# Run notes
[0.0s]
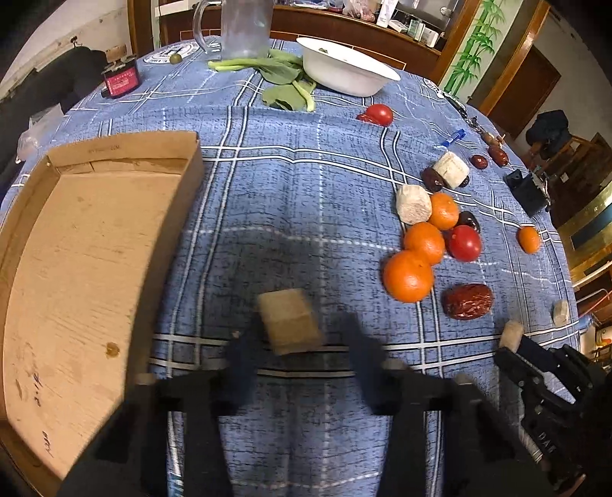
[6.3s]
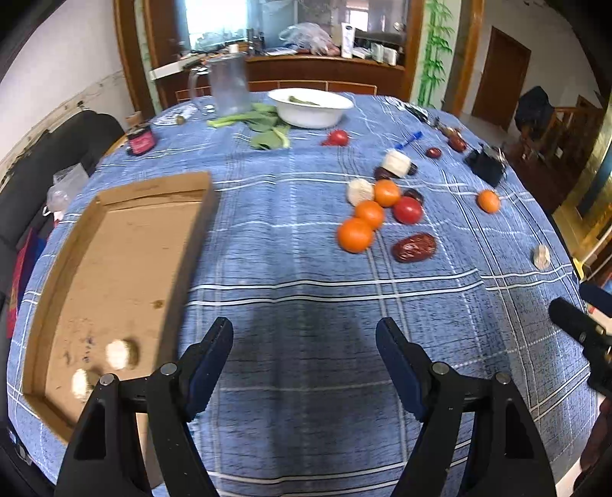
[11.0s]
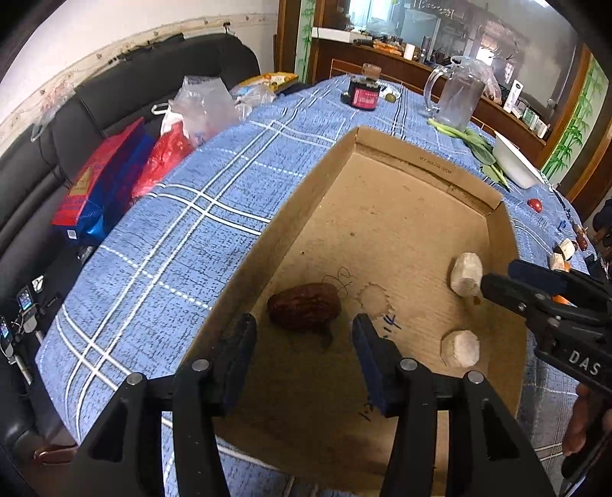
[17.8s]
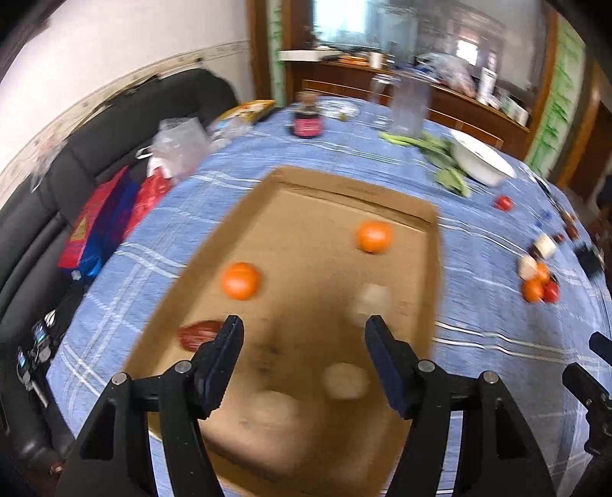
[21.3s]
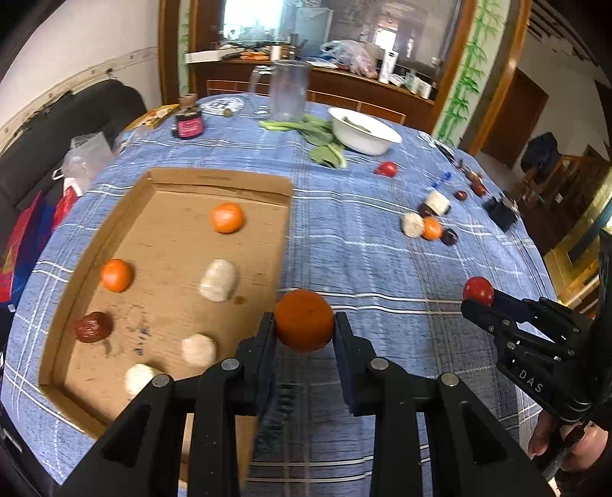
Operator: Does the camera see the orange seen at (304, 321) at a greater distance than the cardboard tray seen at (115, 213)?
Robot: No.
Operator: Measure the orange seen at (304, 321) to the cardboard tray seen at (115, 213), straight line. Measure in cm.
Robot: Around 25.6 centimeters, point to point.
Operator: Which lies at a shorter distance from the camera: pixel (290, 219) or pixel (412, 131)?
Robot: Closer: pixel (290, 219)
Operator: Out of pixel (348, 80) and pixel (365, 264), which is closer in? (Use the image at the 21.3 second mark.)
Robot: Pixel (365, 264) is closer.
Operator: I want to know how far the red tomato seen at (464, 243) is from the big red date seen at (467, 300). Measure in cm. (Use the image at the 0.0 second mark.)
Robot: 5.0 centimeters or so.
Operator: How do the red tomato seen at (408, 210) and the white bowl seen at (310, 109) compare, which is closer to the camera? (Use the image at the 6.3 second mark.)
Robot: Looks like the red tomato.
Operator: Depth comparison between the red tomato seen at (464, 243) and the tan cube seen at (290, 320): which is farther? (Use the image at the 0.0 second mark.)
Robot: That would be the red tomato.
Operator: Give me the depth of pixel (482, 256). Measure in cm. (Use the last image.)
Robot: About 30.1 centimeters from the camera.
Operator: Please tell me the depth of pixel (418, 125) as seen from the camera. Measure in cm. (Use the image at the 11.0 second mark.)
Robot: Looks like 36.1 centimeters.
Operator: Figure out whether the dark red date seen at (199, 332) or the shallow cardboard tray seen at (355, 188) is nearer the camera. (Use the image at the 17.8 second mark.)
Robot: The dark red date, by the look of it.
